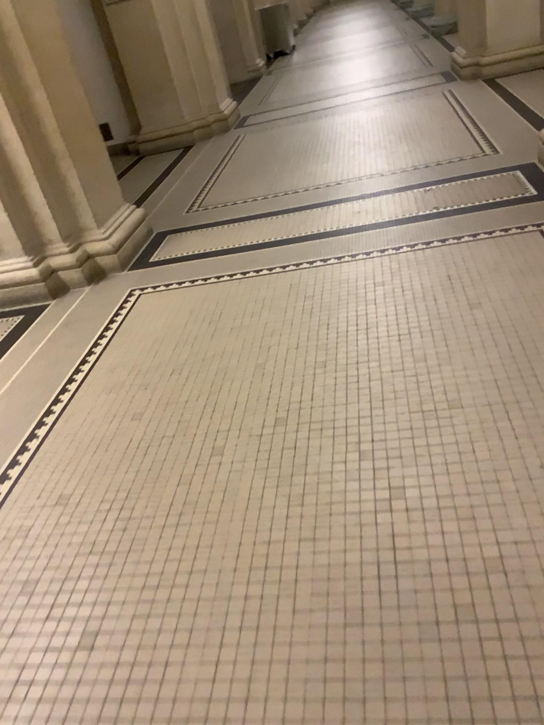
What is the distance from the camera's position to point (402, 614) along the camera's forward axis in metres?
1.43

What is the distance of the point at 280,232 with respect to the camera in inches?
154

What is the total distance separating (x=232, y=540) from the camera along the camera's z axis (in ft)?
5.74

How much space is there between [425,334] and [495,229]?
1.09m

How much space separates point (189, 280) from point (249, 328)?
0.85 m

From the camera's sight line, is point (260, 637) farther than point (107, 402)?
No

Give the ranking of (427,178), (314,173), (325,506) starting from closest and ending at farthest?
(325,506), (427,178), (314,173)

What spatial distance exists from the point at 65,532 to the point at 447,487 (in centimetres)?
122

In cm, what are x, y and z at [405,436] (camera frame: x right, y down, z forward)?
(45, 27, 197)

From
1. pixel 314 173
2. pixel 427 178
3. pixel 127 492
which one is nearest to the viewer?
pixel 127 492

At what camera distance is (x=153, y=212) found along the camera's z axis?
4883mm

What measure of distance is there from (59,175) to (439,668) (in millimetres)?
3419

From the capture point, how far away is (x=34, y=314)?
369 centimetres

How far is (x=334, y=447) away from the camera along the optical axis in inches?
78.7

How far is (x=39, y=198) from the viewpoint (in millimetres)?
3670

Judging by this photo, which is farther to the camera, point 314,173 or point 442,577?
point 314,173

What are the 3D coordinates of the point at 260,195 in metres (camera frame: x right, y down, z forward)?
(-0.08, -1.26, 4.71)

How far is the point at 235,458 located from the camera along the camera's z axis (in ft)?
6.76

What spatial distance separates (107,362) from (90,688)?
5.47 feet

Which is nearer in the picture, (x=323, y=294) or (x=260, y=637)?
(x=260, y=637)

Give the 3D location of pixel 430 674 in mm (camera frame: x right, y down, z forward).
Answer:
(349, 697, 1299)

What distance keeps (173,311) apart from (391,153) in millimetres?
2688

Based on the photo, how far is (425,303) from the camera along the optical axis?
2.70 meters
